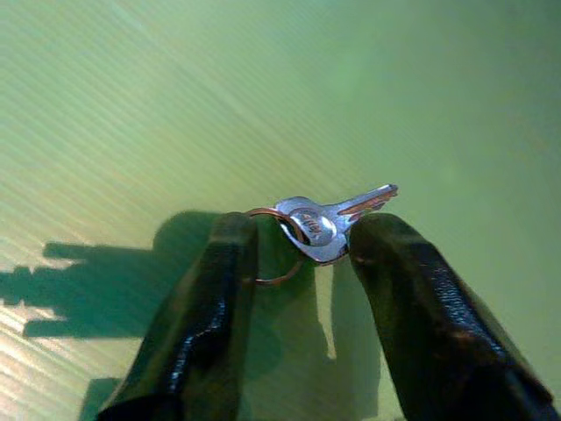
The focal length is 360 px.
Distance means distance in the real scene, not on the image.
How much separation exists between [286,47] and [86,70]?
0.07 m

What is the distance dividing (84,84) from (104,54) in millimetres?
12

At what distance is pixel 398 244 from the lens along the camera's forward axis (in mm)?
78

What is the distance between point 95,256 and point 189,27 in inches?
3.14

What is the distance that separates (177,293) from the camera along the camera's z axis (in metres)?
0.07

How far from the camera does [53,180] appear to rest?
94 mm

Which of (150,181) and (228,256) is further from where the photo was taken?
(150,181)

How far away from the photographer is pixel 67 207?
9.3 centimetres

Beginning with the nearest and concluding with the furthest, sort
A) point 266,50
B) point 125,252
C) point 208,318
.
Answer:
point 208,318 < point 125,252 < point 266,50

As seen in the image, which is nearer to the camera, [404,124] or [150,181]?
[150,181]

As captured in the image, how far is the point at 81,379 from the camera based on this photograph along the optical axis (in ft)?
0.28

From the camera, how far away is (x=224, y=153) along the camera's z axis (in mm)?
113

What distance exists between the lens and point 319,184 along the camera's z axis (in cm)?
12.4

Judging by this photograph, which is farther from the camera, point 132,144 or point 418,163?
point 418,163

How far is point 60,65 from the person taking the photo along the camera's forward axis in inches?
4.02

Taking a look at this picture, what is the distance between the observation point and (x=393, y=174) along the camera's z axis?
5.46 inches

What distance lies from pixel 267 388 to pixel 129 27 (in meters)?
0.12

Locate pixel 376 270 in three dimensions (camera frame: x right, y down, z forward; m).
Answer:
(0.023, 0.015, 0.085)

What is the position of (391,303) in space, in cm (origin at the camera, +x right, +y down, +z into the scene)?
(2.4, 2.0, 7.8)

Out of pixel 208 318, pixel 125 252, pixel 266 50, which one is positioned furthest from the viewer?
pixel 266 50

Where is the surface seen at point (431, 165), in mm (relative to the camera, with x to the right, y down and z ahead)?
(63, -18, 149)

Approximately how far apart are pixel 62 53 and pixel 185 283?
8.0cm
